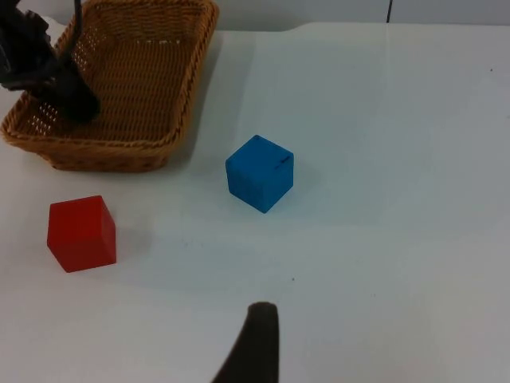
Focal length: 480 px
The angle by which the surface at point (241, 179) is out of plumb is 1 deg.
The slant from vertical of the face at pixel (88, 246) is 6 deg.
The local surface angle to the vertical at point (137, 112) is 89 deg.
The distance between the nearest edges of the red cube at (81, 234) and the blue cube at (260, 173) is 11.9 cm.
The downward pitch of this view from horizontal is 49 deg.
